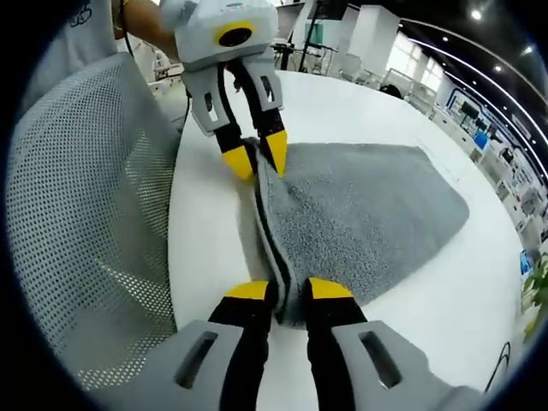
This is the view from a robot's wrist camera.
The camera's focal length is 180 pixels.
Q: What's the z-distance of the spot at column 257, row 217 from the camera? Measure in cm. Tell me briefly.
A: Depth: 15.5 cm.
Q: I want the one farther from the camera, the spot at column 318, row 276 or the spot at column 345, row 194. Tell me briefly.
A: The farther one is the spot at column 345, row 194.
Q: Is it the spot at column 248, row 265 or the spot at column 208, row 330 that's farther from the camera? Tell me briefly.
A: It's the spot at column 248, row 265.
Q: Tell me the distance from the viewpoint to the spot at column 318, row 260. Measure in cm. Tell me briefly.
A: It's roughly 13.3 cm from the lens.
